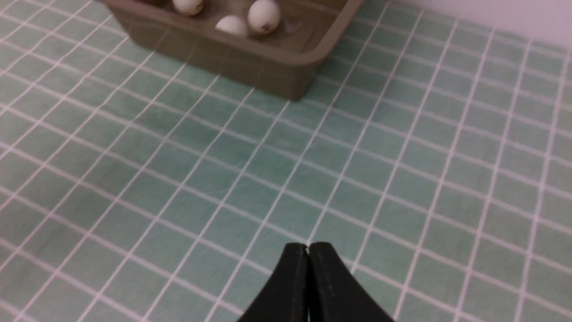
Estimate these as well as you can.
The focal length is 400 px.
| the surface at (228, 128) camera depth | 17.8 inches. |
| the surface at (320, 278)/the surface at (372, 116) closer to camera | The surface at (320, 278). |
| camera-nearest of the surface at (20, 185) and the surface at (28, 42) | The surface at (20, 185). |
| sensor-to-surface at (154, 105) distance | 18.5 inches. |
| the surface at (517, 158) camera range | 17.2 inches. |
